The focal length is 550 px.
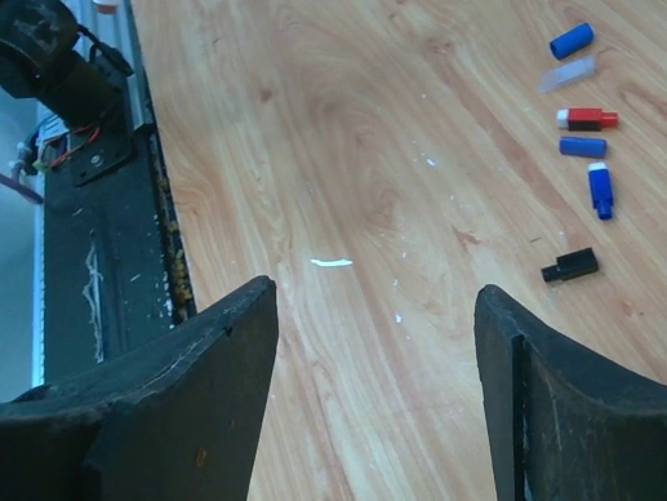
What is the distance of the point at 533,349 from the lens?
3.60 inches

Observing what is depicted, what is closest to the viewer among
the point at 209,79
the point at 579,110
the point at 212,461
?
the point at 212,461

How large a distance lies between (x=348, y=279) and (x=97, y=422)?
0.334 metres

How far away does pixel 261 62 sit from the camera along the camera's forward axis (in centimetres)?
56.1

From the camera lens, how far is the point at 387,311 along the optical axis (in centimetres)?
37.1

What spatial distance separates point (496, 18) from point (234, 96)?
10.20 inches

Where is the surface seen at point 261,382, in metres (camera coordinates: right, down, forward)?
(-0.016, 0.031, 0.134)

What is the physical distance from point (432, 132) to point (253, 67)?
22.6 cm

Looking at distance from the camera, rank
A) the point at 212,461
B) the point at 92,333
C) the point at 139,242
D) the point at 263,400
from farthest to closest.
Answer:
the point at 139,242
the point at 92,333
the point at 263,400
the point at 212,461

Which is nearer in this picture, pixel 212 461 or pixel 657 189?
pixel 212 461

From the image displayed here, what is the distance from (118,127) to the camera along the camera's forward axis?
0.591m

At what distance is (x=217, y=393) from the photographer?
0.338 ft

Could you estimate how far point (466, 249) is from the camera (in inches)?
14.49

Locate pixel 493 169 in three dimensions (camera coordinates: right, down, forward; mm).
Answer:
(116, -58, 388)

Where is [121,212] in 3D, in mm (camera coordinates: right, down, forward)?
(-192, -35, 531)

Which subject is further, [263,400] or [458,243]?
[458,243]

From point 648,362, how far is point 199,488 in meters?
0.276

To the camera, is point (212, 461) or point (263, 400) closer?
point (212, 461)

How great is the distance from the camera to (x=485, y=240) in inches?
14.35

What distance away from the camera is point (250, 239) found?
0.453 m

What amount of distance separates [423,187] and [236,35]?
31.9cm

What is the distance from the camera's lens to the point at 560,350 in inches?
3.59

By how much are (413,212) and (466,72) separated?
137 mm
